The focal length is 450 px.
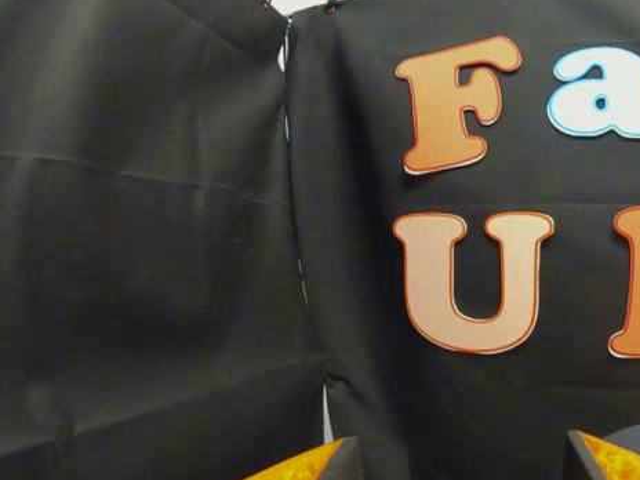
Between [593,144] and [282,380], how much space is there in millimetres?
807

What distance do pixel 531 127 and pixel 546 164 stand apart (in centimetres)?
9.4

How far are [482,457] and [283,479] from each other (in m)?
0.871

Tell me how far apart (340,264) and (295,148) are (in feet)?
1.084

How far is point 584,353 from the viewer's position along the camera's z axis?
67.0 cm

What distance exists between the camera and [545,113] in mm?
745

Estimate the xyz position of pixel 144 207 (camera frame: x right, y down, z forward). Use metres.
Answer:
(-0.282, -0.057, 0.660)

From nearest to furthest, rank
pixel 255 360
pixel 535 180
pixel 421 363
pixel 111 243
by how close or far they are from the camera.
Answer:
pixel 111 243 < pixel 535 180 < pixel 255 360 < pixel 421 363

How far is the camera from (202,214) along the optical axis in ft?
2.541

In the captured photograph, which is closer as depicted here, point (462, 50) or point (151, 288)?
point (151, 288)

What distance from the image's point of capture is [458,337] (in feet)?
2.679

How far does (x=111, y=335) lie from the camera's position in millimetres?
563

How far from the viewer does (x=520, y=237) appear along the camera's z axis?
0.750 meters

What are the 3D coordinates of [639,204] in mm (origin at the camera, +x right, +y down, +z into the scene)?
(557, -78, 630)

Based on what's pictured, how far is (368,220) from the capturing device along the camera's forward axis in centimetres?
98.1

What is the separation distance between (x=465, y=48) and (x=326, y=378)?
0.903m

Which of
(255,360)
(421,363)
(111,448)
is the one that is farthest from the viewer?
(421,363)

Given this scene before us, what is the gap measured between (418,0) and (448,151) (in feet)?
1.537

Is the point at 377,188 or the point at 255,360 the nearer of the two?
the point at 255,360

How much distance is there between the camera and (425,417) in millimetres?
901

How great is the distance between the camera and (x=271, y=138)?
100.4 centimetres

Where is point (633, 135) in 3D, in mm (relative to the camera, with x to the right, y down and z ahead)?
(565, -233, 646)
